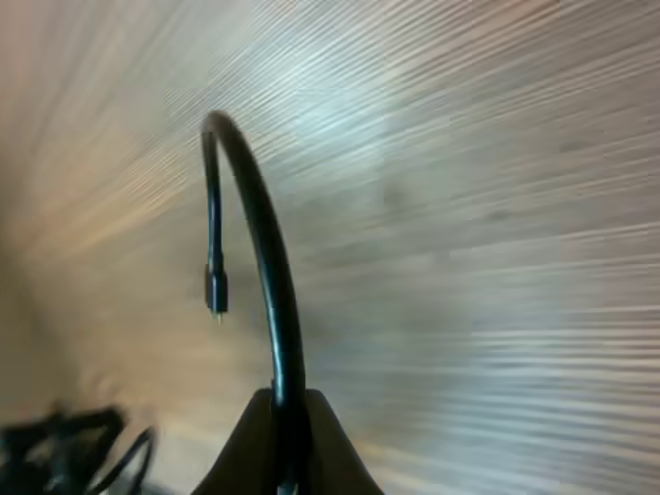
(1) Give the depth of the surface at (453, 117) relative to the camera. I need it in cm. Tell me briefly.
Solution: The surface at (453, 117) sits 20.7 cm from the camera.
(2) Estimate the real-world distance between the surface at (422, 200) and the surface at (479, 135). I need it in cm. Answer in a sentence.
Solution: A straight line from the surface at (422, 200) to the surface at (479, 135) would be 4.3 cm long.
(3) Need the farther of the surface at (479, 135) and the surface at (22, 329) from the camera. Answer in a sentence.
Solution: Of the surface at (479, 135) and the surface at (22, 329), the one sitting further away is the surface at (22, 329).
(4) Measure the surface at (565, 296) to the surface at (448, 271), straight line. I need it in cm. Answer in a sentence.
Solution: As the crow flies, the surface at (565, 296) to the surface at (448, 271) is 5.4 cm.
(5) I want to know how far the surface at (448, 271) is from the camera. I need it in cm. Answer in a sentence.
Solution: In camera coordinates, the surface at (448, 271) has a depth of 24.0 cm.
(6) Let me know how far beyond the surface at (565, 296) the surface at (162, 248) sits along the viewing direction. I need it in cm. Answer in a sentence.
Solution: The depth of the surface at (162, 248) minus the depth of the surface at (565, 296) comes out to 19.7 cm.
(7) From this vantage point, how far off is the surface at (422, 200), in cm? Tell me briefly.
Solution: The surface at (422, 200) sits 23.2 cm from the camera.
